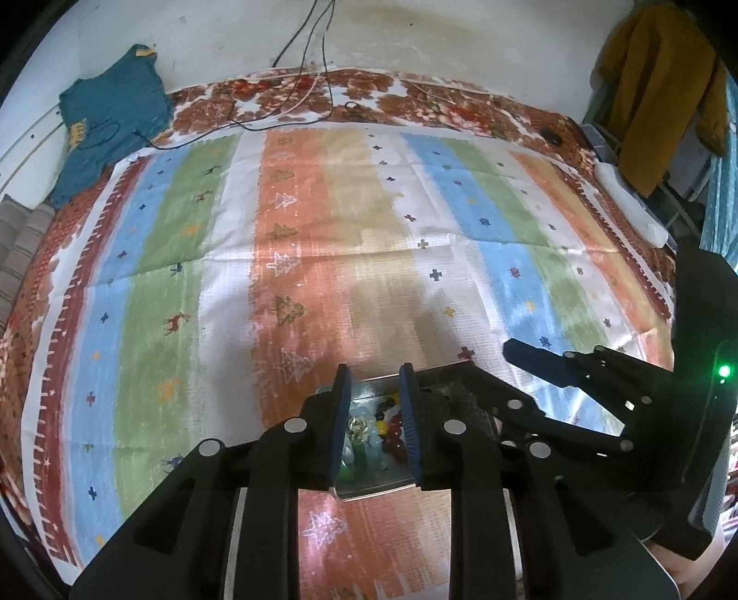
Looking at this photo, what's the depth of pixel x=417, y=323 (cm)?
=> about 33.1 centimeters
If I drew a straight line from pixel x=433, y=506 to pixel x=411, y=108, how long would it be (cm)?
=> about 90.7 centimeters
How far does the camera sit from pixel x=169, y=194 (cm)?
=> about 38.5 centimeters
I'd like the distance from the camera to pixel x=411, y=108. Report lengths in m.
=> about 0.689 meters
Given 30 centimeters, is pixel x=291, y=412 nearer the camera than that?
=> yes
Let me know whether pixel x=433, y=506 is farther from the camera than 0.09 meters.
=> yes
